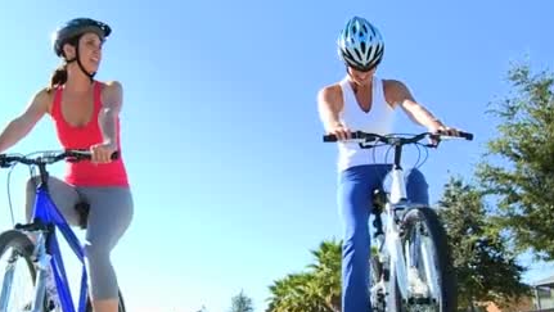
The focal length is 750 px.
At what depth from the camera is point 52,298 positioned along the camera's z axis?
3903 millimetres

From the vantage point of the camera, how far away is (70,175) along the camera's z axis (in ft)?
14.2

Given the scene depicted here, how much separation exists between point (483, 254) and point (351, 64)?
4517 cm

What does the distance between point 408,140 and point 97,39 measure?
1.97 metres

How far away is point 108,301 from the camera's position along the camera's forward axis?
416cm

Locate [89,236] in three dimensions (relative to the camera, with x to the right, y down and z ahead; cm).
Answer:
(-106, 46, 420)

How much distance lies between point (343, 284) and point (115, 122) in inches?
76.0

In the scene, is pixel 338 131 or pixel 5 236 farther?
pixel 338 131

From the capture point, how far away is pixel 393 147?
15.5 ft

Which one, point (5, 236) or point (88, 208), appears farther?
point (88, 208)

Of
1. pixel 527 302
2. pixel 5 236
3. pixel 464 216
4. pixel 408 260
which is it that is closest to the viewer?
pixel 5 236

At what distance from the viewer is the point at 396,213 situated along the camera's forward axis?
181 inches

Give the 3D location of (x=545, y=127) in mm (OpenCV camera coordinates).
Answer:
(9189, -960, 26204)

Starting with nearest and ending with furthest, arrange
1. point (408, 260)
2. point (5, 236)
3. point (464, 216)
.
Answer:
point (5, 236)
point (408, 260)
point (464, 216)

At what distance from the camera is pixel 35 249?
3854mm

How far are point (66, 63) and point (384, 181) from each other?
7.10 feet

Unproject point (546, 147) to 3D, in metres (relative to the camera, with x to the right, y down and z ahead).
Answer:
(9.04, -0.29, 25.63)

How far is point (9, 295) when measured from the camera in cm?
366

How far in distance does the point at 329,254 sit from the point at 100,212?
6683cm

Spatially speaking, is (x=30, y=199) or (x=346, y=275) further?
(x=346, y=275)

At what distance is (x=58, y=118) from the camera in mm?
4478

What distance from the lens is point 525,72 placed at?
91.9 ft

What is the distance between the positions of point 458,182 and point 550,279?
2705 cm
